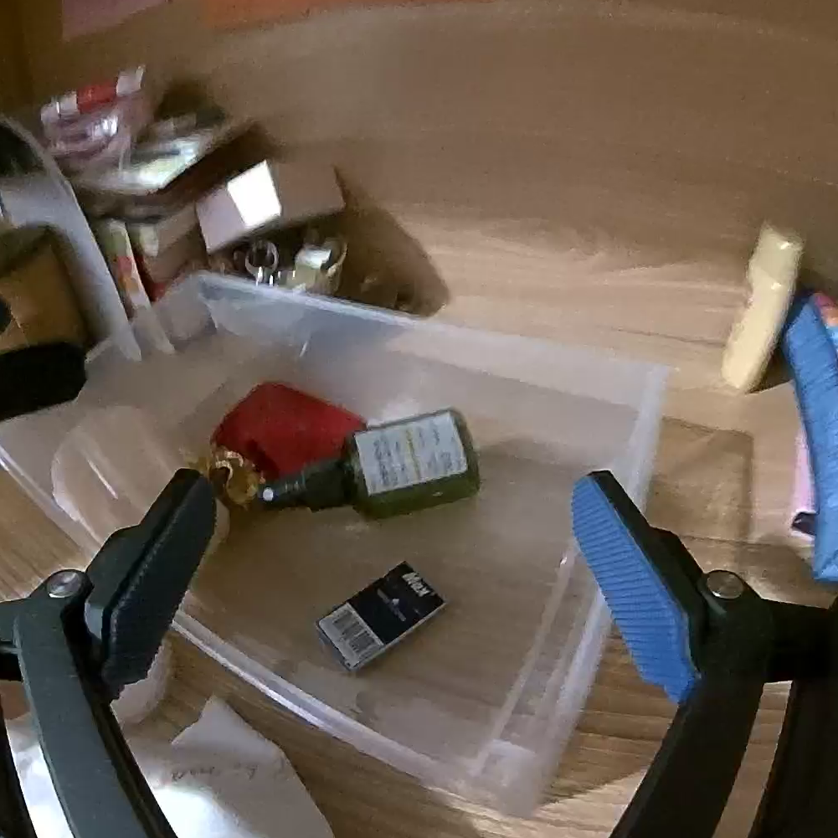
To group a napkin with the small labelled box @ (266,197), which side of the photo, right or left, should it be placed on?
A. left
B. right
A. left
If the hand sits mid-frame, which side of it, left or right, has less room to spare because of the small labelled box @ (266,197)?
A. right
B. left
B. left
